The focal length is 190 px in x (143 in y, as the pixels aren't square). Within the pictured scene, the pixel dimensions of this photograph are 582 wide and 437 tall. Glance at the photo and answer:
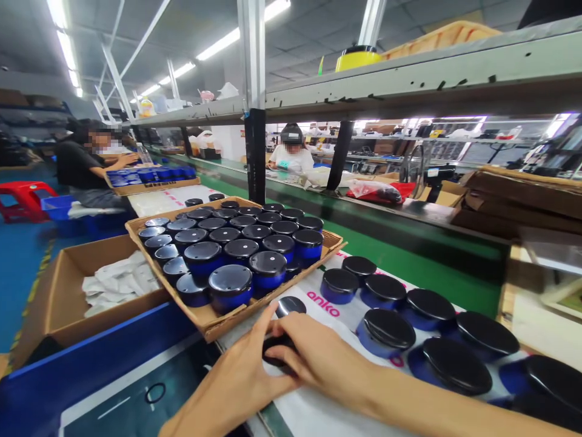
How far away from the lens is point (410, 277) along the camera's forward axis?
1.379 feet

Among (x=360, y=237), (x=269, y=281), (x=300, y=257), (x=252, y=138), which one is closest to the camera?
(x=269, y=281)

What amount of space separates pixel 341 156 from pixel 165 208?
0.780 metres

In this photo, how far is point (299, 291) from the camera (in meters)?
0.337

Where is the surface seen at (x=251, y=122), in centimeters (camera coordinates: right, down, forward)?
(-10.2, -32.4, 47.5)

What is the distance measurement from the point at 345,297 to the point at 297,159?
4.872 feet

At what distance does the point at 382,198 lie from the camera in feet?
2.794

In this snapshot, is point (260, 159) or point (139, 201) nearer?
point (260, 159)

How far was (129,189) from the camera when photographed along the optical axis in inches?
32.48

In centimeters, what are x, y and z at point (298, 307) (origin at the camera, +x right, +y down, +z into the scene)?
(1.1, 18.9, 30.8)

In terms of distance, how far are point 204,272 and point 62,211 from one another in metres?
2.359

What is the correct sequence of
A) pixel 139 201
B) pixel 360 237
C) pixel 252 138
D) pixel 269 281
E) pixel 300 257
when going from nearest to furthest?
1. pixel 269 281
2. pixel 300 257
3. pixel 252 138
4. pixel 360 237
5. pixel 139 201

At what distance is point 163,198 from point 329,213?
0.779m

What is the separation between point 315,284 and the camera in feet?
1.203

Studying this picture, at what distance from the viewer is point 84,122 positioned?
1139 millimetres

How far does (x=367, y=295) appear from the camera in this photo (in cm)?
32.7

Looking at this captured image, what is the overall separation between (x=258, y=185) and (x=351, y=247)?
36.1cm

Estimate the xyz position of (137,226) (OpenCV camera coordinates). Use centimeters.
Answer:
(-41.9, 2.8, 48.9)

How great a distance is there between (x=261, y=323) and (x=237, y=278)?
0.075 m

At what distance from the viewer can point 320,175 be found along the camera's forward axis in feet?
3.408

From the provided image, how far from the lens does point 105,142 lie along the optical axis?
4.012 ft

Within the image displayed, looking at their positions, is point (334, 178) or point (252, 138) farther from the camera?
point (334, 178)

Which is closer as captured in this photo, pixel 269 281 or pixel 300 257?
pixel 269 281
